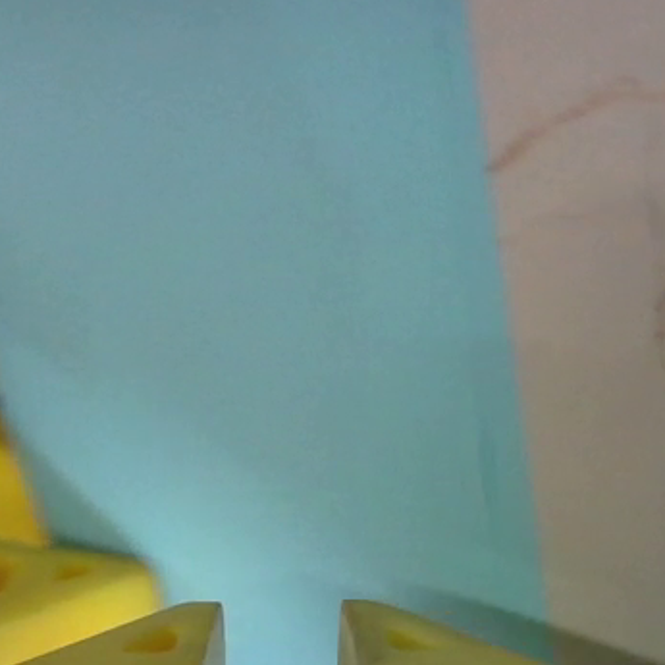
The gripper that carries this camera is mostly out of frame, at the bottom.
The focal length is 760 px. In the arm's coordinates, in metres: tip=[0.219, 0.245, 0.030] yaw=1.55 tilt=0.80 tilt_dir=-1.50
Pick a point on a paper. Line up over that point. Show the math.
Paper: pixel (216, 253)
Where the gripper would land: (378, 563)
Offset right in the picture ≈ -0.030 m
Offset up in the picture ≈ 0.037 m
Picture right, in the arm's axes = (cos(yaw), sin(yaw)) = (cos(1.55), sin(1.55)) = (0.021, 1.000)
Picture up, in the arm's axes = (-sin(yaw), cos(yaw)) = (-1.000, 0.021)
Move = offset right · picture right + offset up · picture up = -0.030 · (0.021, 1.000) + 0.037 · (-1.000, 0.021) = (-0.038, -0.029) m
Target = tip + move = (0.219, 0.245) + (-0.038, -0.029) = (0.181, 0.216) m
Length of the move = √((-0.038)² + (-0.029)²) = 0.048 m
Lined up already (within 0.02 m)? 0.048 ≥ 0.02, so no
